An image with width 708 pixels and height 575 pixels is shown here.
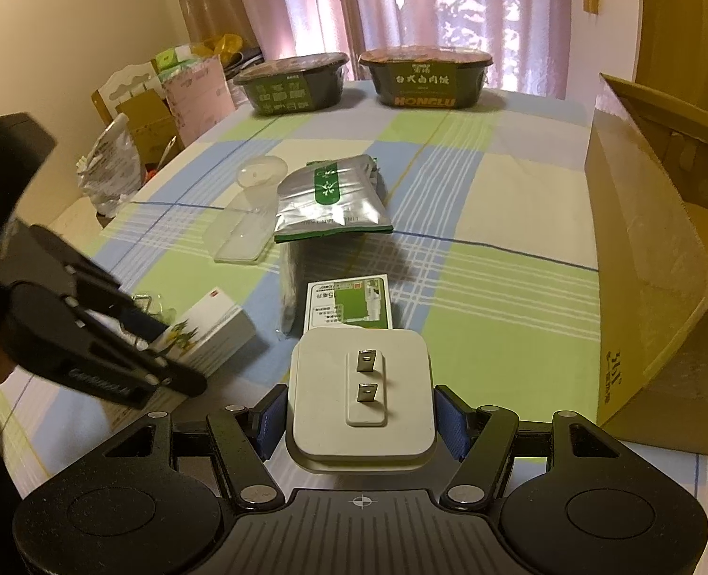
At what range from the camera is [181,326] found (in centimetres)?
22.3

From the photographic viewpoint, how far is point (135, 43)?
4.223 feet

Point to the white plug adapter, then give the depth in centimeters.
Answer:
(361, 396), 11.4 centimeters

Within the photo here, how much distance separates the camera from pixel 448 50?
45.9cm

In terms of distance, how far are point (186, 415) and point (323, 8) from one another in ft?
5.189

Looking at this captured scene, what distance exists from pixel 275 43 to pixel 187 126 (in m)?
0.683

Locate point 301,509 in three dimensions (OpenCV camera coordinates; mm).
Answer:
(-9, 38, 52)

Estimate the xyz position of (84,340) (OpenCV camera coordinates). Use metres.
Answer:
(-0.120, 0.021, 0.123)

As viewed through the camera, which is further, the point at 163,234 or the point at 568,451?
the point at 163,234

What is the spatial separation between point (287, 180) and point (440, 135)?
0.254 metres

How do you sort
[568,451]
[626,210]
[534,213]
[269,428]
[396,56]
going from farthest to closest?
[396,56] > [534,213] > [626,210] > [269,428] > [568,451]

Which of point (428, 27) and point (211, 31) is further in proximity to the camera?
point (211, 31)

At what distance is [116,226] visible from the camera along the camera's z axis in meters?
0.426

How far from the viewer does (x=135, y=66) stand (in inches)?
43.51

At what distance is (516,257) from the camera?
0.273m

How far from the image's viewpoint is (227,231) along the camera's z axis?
1.173 feet

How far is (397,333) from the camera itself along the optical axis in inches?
5.28

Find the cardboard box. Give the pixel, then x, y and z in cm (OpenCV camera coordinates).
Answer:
(647, 274), at (15.5, -1.0, 14.0)

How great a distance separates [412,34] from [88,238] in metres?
1.483
